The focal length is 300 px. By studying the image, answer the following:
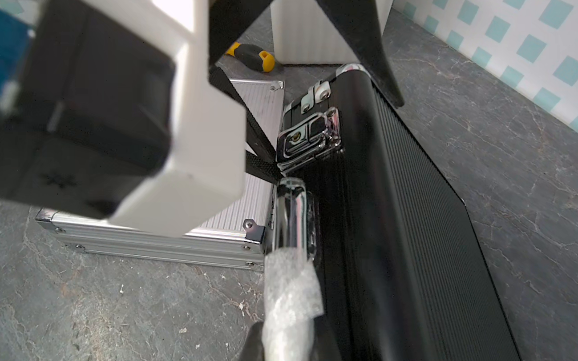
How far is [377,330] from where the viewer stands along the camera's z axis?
98mm

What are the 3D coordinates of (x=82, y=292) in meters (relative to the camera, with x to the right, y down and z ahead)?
(-0.200, 0.101, 0.286)

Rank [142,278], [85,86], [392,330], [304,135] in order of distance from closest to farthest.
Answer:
1. [85,86]
2. [392,330]
3. [304,135]
4. [142,278]

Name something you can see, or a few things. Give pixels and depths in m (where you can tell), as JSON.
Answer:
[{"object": "marbled grey worktop", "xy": [93, 334], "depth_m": 0.267}, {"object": "foam-wrapped chrome handle", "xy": [291, 287], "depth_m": 0.080}, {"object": "silver case", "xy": [162, 243]}, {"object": "black case", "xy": [416, 241]}]

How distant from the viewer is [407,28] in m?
0.56

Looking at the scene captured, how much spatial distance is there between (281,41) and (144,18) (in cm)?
42.3

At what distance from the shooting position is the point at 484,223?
0.33 m

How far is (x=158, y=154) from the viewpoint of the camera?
0.182 feet

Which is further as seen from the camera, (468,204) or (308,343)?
(468,204)

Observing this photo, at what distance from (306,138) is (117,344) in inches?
9.69

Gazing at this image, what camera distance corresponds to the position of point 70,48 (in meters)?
0.05

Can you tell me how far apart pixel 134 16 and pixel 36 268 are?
347mm

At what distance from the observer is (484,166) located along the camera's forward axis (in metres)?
0.38

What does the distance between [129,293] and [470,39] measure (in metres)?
0.63

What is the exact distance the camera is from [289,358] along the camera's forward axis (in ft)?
0.24

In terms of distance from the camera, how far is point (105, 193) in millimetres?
60

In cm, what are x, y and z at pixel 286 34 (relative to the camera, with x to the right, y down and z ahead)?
(-0.3, -20.3, 44.2)

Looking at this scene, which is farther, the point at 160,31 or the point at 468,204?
the point at 468,204
